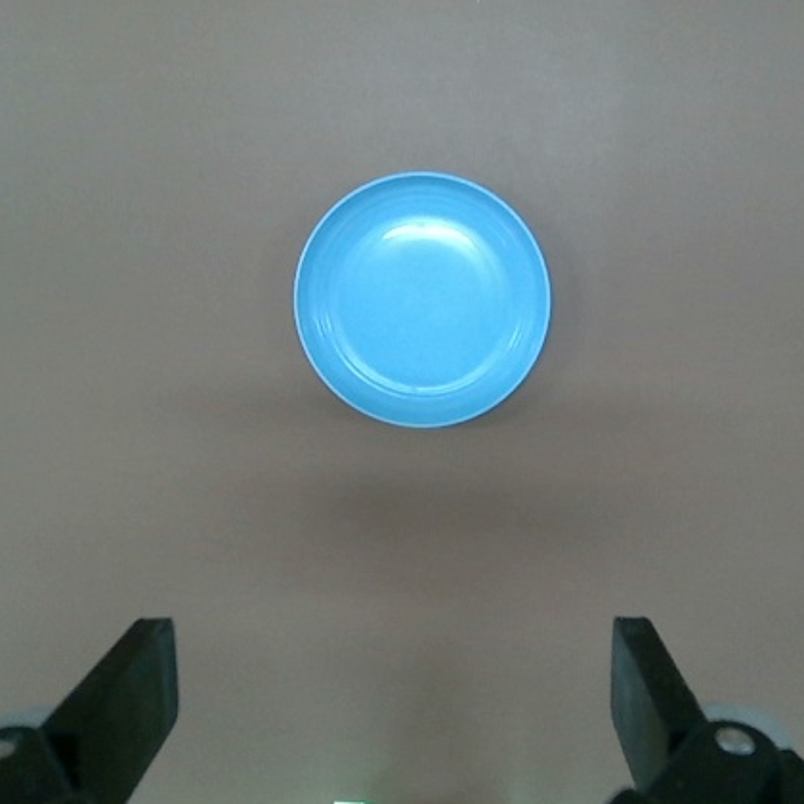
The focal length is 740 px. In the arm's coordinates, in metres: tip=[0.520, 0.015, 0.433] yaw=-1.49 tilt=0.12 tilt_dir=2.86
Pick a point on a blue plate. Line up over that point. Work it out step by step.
Blue plate: at (423, 293)
Where the gripper would land: (453, 322)
Error right in the picture ≈ -0.024 m
Error up in the picture ≈ 0.024 m
Picture right, in the arm's axes = (cos(yaw), sin(yaw)) = (cos(-1.49), sin(-1.49)) = (0.081, -0.997)
Picture up, in the arm's axes = (-sin(yaw), cos(yaw)) = (0.997, 0.081)
Move = error right · picture right + error up · picture up = -0.024 · (0.081, -0.997) + 0.024 · (0.997, 0.081) = (0.022, 0.026) m
Target = tip + move = (0.520, 0.015) + (0.022, 0.026) = (0.542, 0.041) m
Length of the move = √(0.022² + 0.026²) = 0.034 m
Lined up already (within 0.02 m)? 0.034 ≥ 0.02, so no
